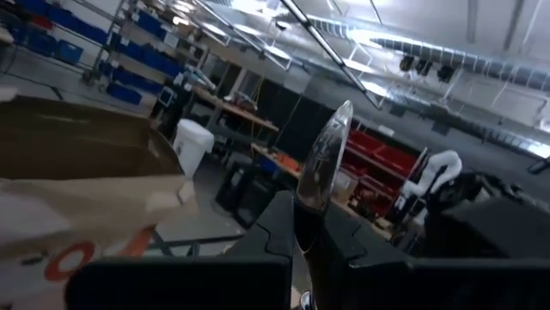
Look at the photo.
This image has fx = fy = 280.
Looking at the point at (x=376, y=246) and the point at (x=66, y=127), the one further back is the point at (x=66, y=127).
The offset in depth of the point at (x=475, y=89) relative to the point at (x=413, y=186) is 1.2m.
The distance from the camera to the point at (x=534, y=60) is 2.7m.
The z-distance from the camera to the point at (x=279, y=37) is 4.7m.
The point at (x=282, y=177) lies at roughly 3.4m from the camera.
